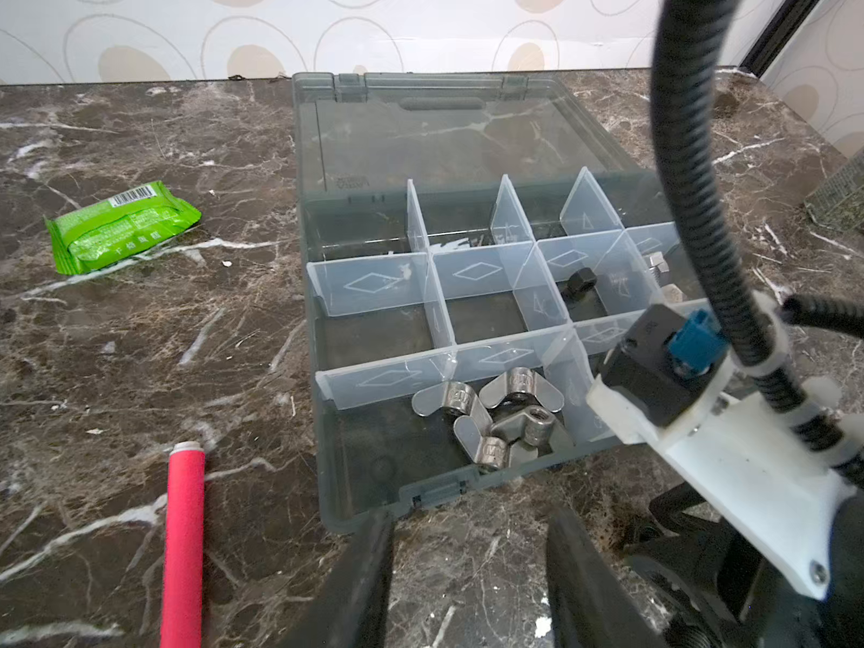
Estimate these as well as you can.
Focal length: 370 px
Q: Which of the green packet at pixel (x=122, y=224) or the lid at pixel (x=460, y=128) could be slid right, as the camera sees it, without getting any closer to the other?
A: the lid
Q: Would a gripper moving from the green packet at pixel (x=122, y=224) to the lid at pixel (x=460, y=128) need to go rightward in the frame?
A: yes
